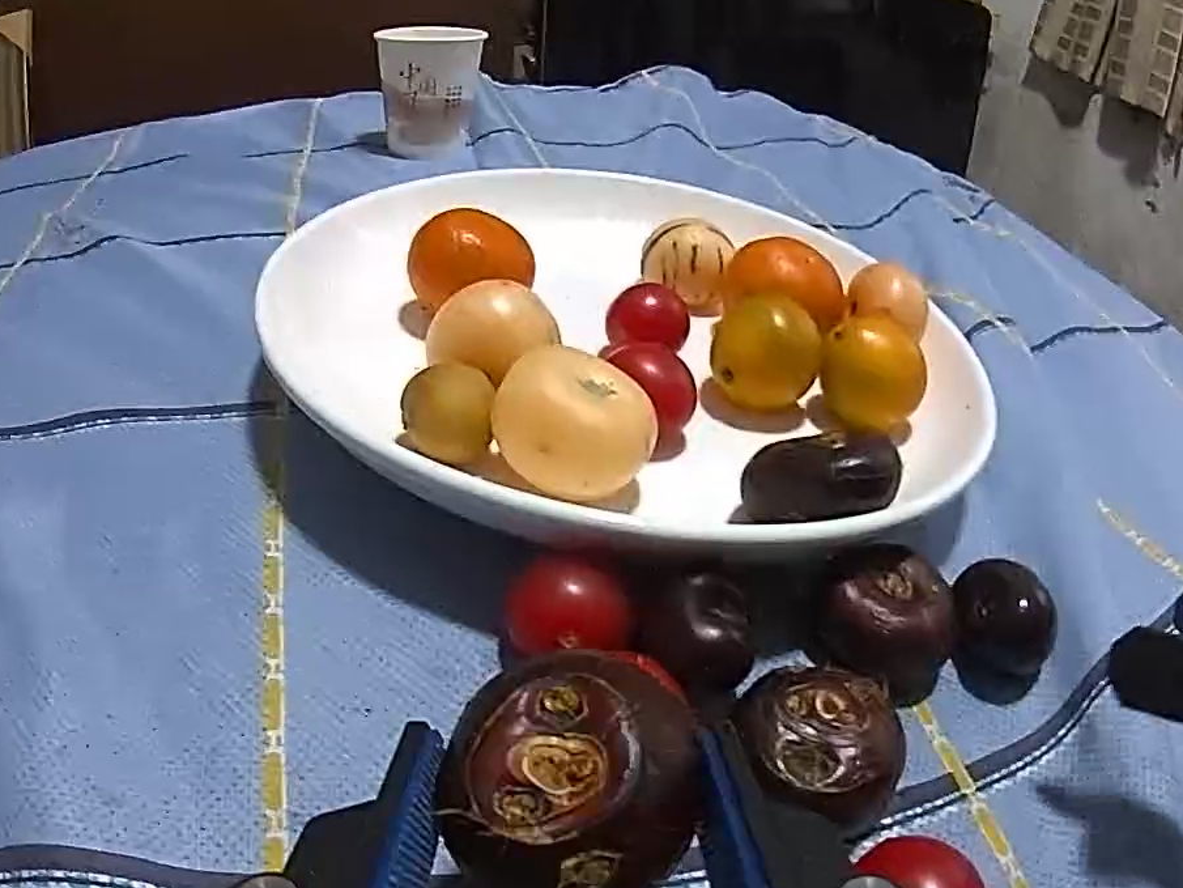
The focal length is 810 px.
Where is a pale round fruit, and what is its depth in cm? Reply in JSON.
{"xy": [573, 420], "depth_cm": 19.8}
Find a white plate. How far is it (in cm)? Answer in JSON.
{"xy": [332, 290], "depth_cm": 27.0}
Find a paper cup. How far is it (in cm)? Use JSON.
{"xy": [428, 67], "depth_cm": 42.4}
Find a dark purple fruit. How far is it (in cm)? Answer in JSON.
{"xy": [573, 757], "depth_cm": 10.6}
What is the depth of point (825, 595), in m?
0.190
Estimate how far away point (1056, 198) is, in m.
1.373
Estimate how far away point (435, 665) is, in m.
0.186
